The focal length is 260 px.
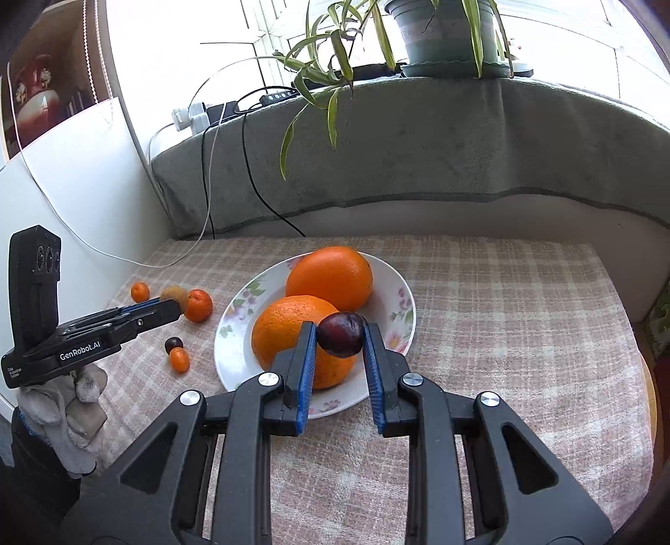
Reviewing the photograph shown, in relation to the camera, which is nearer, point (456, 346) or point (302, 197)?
point (456, 346)

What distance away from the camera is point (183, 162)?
0.401m

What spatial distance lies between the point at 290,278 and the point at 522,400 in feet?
0.705

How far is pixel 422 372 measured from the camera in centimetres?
17.9

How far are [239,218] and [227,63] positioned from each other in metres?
0.734

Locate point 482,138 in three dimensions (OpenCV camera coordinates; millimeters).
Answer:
(160, -138, 226)

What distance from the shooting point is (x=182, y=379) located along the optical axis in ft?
0.716

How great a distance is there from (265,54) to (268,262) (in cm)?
101.0

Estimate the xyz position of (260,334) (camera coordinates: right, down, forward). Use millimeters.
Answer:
(-49, 45, 157)

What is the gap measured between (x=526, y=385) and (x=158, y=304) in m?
0.290

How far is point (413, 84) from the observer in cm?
23.1

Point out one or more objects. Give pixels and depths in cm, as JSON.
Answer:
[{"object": "flowered plate", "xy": [400, 293], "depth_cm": 21.3}, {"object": "small dark fruit", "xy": [173, 343], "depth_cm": 24.1}, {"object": "desk", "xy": [523, 293], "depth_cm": 20.6}, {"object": "dark plum", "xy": [340, 333], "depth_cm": 10.9}]

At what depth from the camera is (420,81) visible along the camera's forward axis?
226 millimetres

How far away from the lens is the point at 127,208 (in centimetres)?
42.1

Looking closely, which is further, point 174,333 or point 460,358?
point 174,333

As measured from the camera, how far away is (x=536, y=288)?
20.5 cm

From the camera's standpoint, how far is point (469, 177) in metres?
0.252

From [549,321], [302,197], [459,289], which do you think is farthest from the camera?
[302,197]
